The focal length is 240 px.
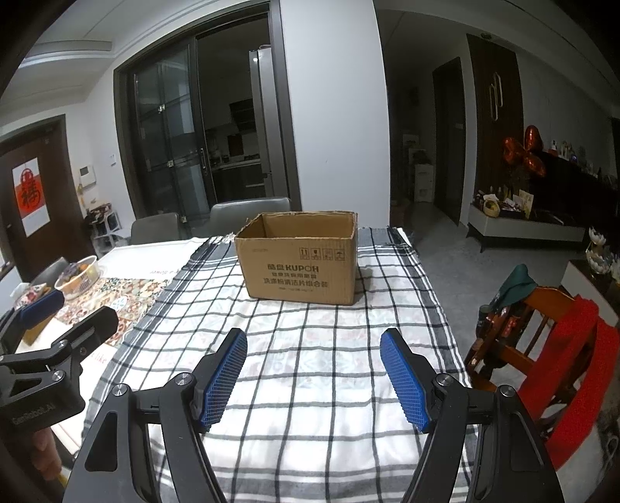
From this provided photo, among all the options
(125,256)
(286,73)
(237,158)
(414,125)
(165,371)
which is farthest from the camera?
(237,158)

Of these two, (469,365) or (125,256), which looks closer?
(469,365)

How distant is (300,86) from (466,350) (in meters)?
1.83

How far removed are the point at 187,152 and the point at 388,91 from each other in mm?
1517

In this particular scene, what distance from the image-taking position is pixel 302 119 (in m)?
1.27

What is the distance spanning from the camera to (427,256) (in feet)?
6.54

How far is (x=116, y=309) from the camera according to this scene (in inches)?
20.59

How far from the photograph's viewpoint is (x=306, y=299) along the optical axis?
493 millimetres

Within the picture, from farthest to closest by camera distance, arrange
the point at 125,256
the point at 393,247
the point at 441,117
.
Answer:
the point at 441,117 > the point at 125,256 > the point at 393,247

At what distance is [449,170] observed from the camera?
102.12 inches

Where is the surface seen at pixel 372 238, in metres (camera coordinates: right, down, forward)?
(0.183, -0.087, 0.734)

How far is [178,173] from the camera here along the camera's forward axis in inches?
63.55

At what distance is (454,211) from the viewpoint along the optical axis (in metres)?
2.60

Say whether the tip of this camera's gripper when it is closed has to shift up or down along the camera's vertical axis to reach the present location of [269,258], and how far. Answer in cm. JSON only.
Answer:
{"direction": "up", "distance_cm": 5.2}

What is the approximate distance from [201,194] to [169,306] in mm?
1462

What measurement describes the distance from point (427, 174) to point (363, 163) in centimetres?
229.1

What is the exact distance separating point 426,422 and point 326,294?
0.41m

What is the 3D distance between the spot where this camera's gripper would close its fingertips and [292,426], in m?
0.23

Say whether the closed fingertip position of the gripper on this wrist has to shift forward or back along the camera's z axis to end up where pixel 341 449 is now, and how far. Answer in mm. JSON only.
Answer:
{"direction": "forward", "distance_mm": 108}

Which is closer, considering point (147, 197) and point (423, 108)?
point (147, 197)

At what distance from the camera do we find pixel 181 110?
4.350 feet

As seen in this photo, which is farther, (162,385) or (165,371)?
(165,371)

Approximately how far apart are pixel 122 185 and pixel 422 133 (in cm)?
386.4

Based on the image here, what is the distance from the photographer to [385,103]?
1.15 metres

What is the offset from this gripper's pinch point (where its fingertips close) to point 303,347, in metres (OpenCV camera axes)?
(-0.018, 0.104, 0.270)

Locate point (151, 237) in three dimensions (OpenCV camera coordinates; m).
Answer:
(-0.784, -0.141, 0.955)

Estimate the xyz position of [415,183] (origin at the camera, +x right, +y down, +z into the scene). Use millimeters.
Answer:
(1515, -1238, 3180)
